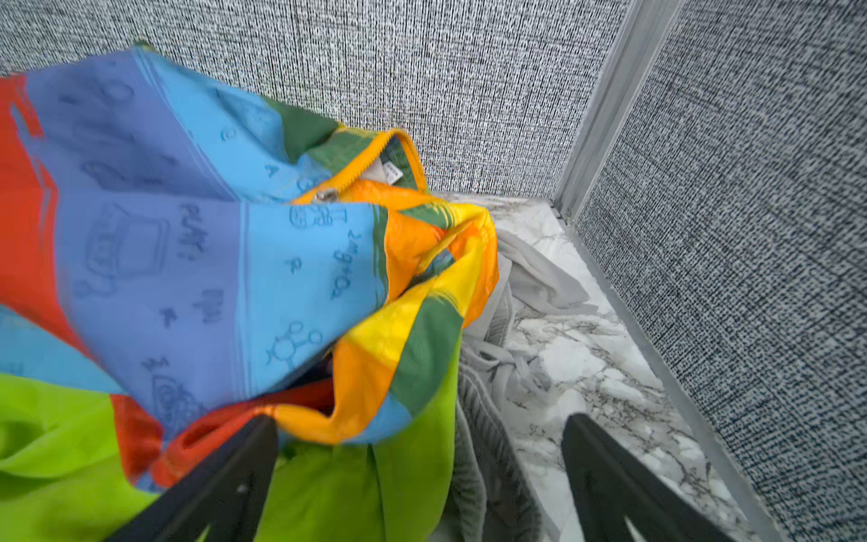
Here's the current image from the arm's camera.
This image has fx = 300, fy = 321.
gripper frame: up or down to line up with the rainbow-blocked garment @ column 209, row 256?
up
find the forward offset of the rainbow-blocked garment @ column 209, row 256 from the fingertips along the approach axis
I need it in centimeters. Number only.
3.8
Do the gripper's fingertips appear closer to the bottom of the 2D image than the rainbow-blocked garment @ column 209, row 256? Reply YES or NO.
YES
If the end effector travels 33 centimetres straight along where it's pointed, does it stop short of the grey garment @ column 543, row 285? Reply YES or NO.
NO
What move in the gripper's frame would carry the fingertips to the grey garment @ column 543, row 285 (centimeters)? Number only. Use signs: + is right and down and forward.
(12.3, 6.7, 19.3)
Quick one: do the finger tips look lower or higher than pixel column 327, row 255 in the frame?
lower
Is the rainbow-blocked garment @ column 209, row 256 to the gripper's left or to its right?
left
